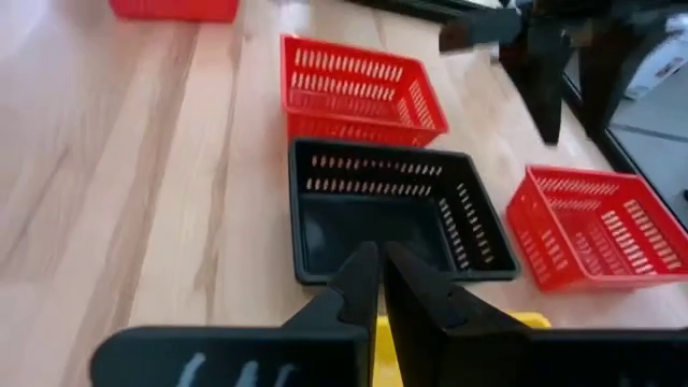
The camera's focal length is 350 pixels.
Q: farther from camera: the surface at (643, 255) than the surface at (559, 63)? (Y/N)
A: Y
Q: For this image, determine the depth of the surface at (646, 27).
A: 22.6 cm
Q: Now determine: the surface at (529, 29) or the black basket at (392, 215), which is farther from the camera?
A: The black basket at (392, 215)
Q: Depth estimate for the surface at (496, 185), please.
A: 37.4 cm
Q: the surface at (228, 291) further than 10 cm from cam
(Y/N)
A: Y
